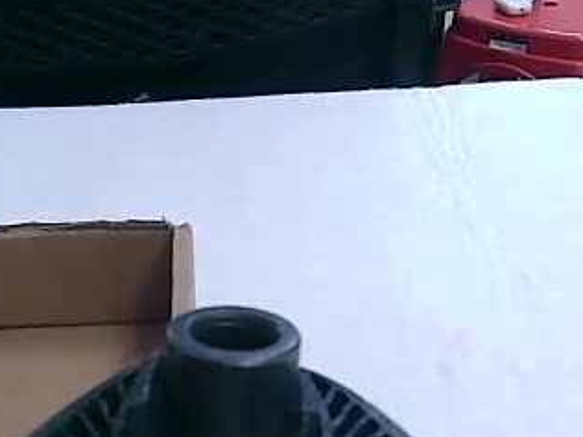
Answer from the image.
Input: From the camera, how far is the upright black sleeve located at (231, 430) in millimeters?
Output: Approximately 120 mm.
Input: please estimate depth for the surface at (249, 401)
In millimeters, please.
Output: Approximately 119 mm.
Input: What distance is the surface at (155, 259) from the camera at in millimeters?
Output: Approximately 305 mm.
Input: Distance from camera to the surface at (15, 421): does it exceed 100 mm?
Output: Yep.
